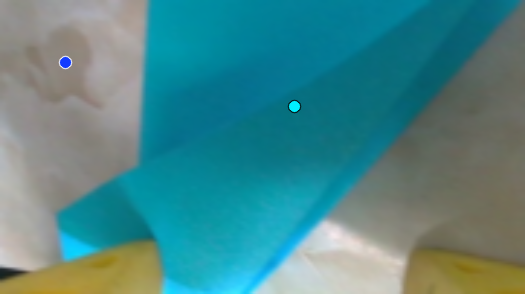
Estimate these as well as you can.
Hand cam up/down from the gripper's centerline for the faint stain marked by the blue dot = up
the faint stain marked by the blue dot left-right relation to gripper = left
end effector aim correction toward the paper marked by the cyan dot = left 1 mm; up 36 mm
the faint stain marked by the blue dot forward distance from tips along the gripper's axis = 68 mm
